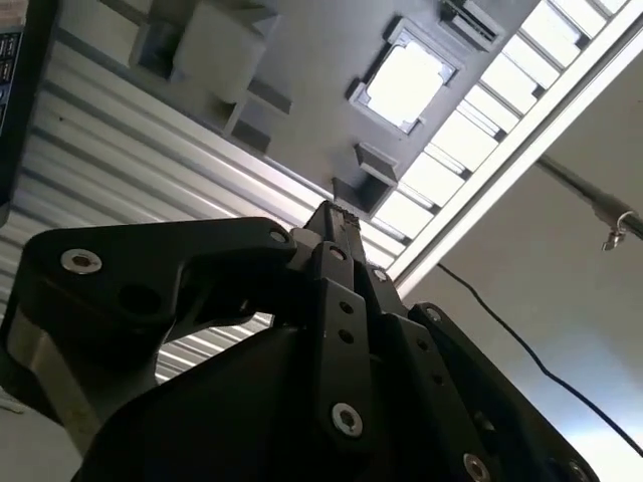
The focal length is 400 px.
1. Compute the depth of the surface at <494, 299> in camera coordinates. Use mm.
around 1495 millimetres
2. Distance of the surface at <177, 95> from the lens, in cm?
around 29.2 centimetres
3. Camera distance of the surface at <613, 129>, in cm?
around 115.1 centimetres
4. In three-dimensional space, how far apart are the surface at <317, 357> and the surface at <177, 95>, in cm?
around 27.5 centimetres
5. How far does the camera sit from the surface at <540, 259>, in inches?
around 55.0 inches
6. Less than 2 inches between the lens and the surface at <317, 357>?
no
